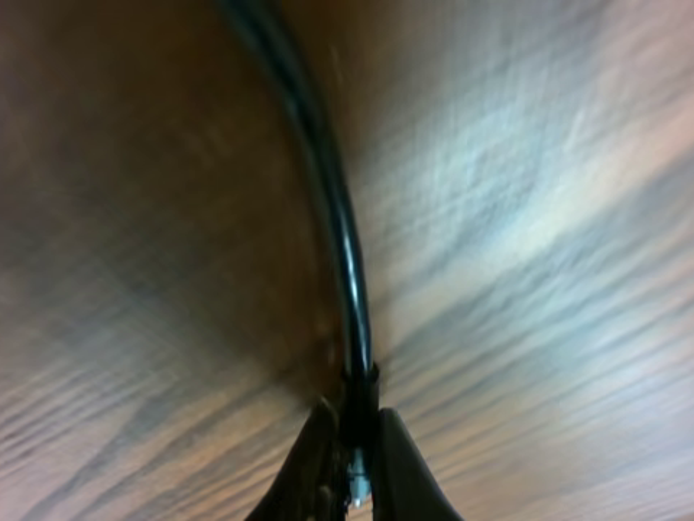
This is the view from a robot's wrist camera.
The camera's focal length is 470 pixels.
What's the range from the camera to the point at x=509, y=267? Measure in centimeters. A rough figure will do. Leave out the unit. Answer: 8
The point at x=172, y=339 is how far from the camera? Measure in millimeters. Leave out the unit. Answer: 85
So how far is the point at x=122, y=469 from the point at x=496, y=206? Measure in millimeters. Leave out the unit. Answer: 105
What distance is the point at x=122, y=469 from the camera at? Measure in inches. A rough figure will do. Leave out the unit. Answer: 4
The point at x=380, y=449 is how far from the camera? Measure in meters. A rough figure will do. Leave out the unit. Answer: 0.08
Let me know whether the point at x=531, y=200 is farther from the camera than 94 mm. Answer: no
